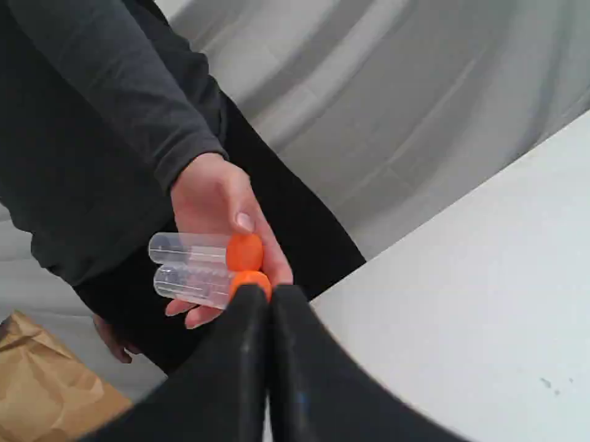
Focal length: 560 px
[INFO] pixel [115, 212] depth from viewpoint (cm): 68.5
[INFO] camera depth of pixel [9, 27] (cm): 59.0
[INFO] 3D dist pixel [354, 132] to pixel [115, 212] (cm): 63.5
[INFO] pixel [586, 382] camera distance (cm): 38.2
